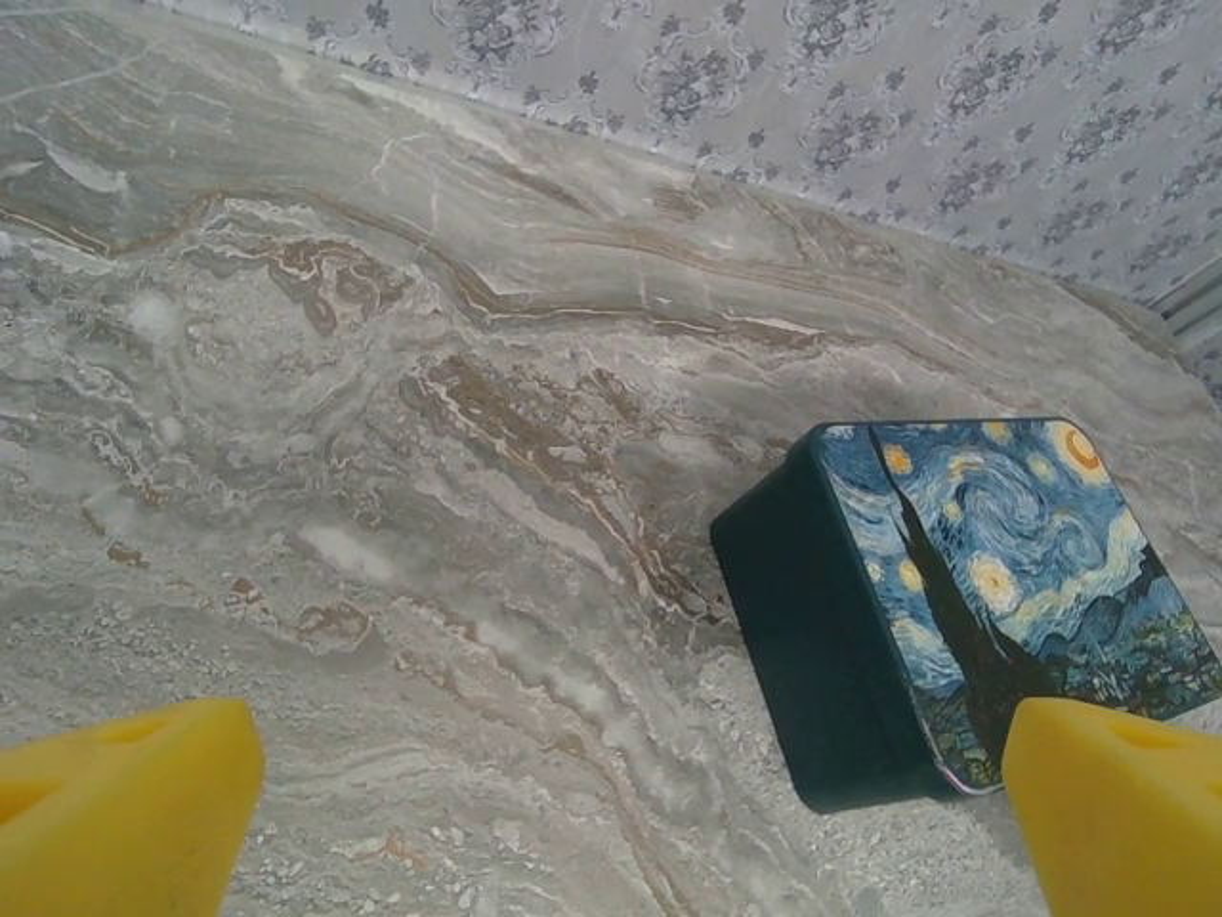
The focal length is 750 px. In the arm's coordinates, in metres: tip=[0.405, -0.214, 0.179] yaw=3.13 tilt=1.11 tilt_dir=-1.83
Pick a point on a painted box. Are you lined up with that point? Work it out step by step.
Painted box: at (930, 574)
Spot straight below the gripper: (389, 870)
Offset right in the picture ~ 0.153 m
Offset up in the picture ~ 0.090 m
Picture right, in the arm's axes = (cos(yaw), sin(yaw)) = (cos(3.13), sin(3.13)) = (-1.000, 0.012)
Picture up, in the arm's axes = (-sin(yaw), cos(yaw)) = (-0.012, -1.000)
Move = offset right * picture right + offset up * picture up = 0.153 * (-1.000, 0.012) + 0.090 * (-0.012, -1.000) = (-0.154, -0.088) m
Target = tip + move = (0.405, -0.214) + (-0.154, -0.088) = (0.251, -0.302) m
Distance to move = sqrt((-0.154)**2 + (-0.088)**2) = 0.177 m
Lined up (within 0.02 m)? 0.177 >= 0.02, so no
